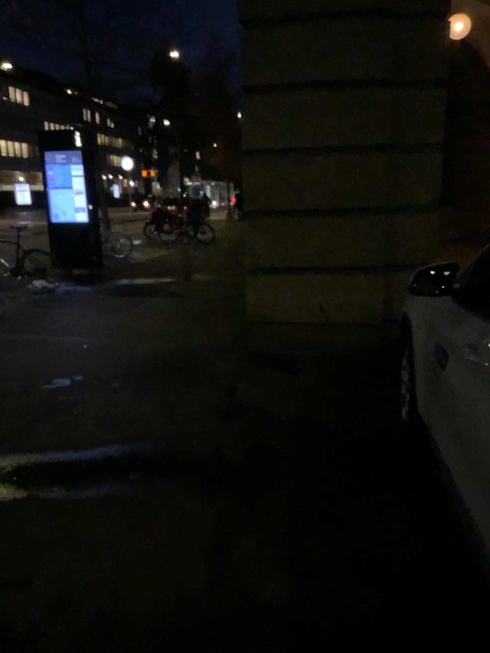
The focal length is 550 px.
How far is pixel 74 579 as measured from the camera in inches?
82.4

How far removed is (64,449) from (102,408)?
62cm

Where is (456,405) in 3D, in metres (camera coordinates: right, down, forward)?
(0.78, 0.32, 2.00)

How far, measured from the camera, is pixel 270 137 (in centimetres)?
463

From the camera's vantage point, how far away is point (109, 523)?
2451 millimetres

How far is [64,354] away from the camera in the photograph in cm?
488

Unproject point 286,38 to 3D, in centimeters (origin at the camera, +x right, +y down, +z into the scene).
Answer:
(34, -228, 443)

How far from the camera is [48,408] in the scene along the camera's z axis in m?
3.73

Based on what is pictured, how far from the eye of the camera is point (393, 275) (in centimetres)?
484

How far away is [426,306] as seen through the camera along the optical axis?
8.19ft

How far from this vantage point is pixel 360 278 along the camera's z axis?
4.86 m

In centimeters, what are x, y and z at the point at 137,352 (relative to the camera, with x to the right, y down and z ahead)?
(-97, 30, 498)

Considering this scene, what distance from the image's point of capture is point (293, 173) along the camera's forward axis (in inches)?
185

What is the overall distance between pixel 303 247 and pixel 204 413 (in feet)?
6.19
